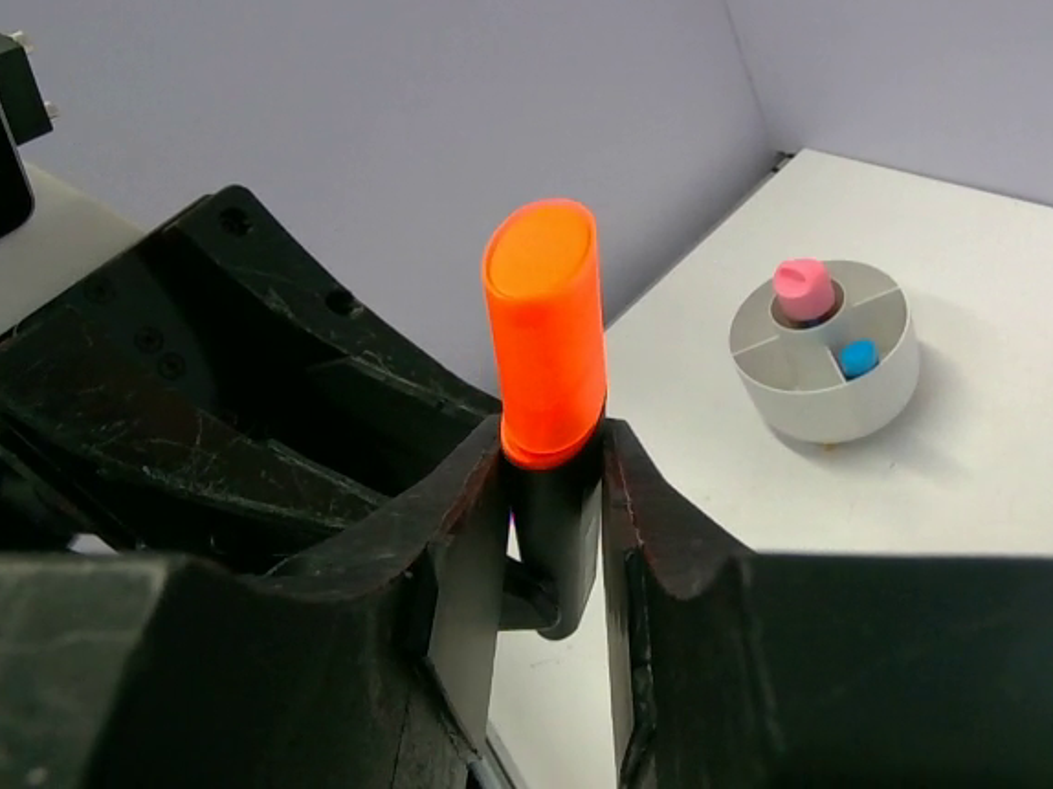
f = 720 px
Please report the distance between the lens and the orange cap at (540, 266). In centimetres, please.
I'd estimate 10.6 cm.

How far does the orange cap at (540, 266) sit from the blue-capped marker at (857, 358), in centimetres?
My estimate is 49.8 cm.

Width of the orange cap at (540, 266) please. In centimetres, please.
It measures about 1.7 cm.

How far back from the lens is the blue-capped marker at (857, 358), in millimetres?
Maybe 553 mm.

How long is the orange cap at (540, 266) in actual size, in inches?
Approximately 1.8 in.

